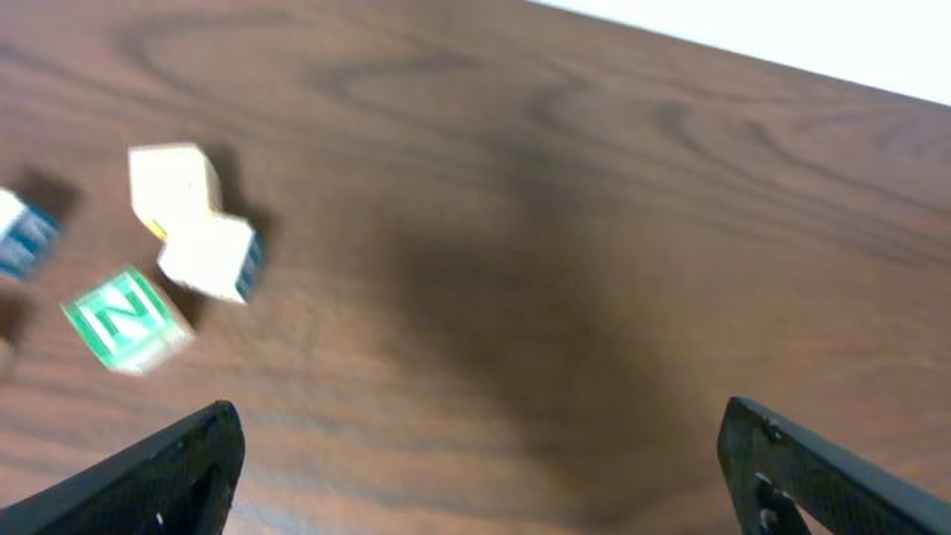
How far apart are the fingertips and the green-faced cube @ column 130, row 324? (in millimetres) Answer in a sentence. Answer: The separation between the fingertips and the green-faced cube @ column 130, row 324 measures 175 millimetres.
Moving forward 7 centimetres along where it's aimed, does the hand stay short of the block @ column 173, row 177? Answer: Yes
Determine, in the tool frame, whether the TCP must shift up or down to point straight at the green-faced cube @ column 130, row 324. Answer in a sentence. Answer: For pointing at the green-faced cube @ column 130, row 324, the required vertical shift in the tool frame is down.
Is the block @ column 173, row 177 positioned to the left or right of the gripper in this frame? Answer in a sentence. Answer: In this image, the block @ column 173, row 177 sits on the gripper's left.
